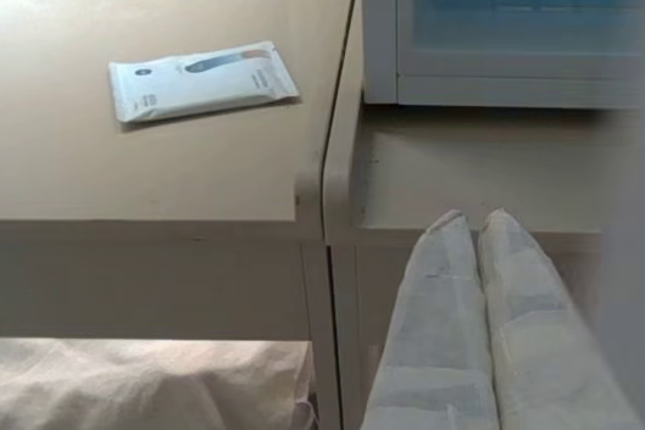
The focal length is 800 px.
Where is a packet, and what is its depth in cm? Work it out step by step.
Location: (176, 87)
Opposite edges: (114, 94), (285, 70)
Size in pixels = √((285 − 114)² + (94 − 70)²) = 173 px
Actual size ≈ 12.0 cm
Depth = focal length × actual size ÷ size in pixels = 800 × 12.0 ÷ 173 = 55.5 cm
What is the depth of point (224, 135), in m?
0.519
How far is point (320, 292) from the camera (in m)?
0.493
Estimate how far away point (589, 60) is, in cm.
50.4
